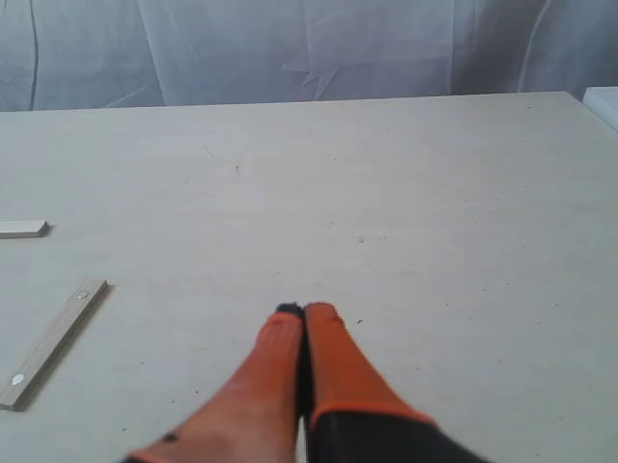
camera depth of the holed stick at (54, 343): 33.5 cm.
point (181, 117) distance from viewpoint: 64.5 cm.
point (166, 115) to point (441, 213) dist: 40.5 cm.
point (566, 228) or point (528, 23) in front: Point (566, 228).
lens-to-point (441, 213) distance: 44.1 cm.
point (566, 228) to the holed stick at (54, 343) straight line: 41.6 cm.
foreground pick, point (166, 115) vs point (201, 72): Point (166, 115).
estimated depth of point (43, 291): 37.8 cm.
